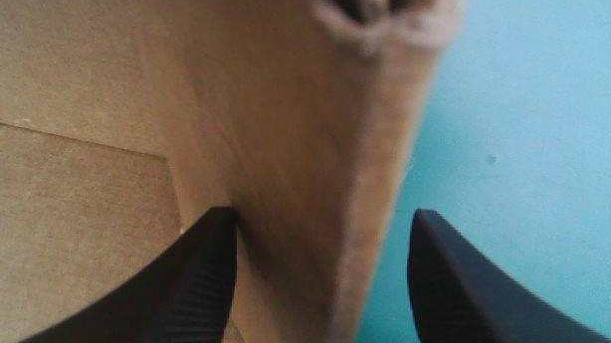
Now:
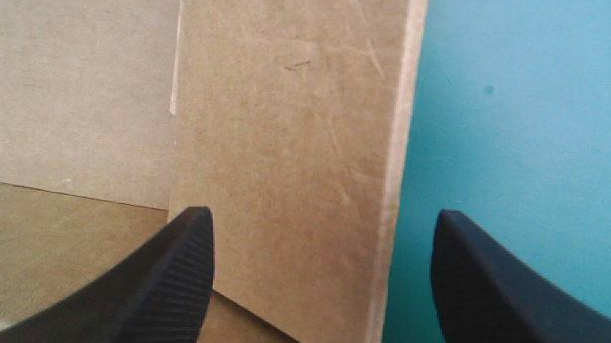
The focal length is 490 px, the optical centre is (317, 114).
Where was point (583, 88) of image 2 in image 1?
[583, 178]
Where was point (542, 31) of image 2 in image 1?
[557, 114]
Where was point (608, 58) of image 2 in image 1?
out of view
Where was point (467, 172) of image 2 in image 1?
hidden
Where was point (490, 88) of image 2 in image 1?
[492, 159]
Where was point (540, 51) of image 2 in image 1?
[550, 133]
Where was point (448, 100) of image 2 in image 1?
[450, 161]
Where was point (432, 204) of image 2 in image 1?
hidden
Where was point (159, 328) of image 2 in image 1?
on the gripper
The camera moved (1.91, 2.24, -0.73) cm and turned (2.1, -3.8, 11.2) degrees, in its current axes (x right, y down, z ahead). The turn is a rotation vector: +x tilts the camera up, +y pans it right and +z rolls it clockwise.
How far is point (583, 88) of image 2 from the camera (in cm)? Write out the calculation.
Same point in image 1: (583, 178)
Lens distortion: small
Corrected for the turn = (583, 178) rotated by (-2.1, 3.8, -11.2) degrees = (637, 141)
Shift in x = 637 - 583 = 54 px
Pixels from centre = 637 - 317 = 320 px
Depth = (focal length · move right - pixels from centre · move ahead) / shift = (490 · 1.91 - 320 · (-0.73)) / 54 = (935.9 - (-233.6)) / 54 = 1169.5 / 54 = 21.7 cm
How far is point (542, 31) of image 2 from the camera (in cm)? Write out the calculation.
Same point in image 1: (557, 114)
Lens distortion: small
Corrected for the turn = (557, 114) rotated by (-2.1, 3.8, -11.2) degrees = (595, 81)
Shift in x = 595 - 542 = 53 px
Pixels from centre = 595 - 317 = 278 px
Depth = (focal length · move right - pixels from centre · move ahead) / shift = (490 · 1.91 - 278 · (-0.73)) / 53 = (935.9 - (-202.94)) / 53 = 1138.84 / 53 = 21.5 cm
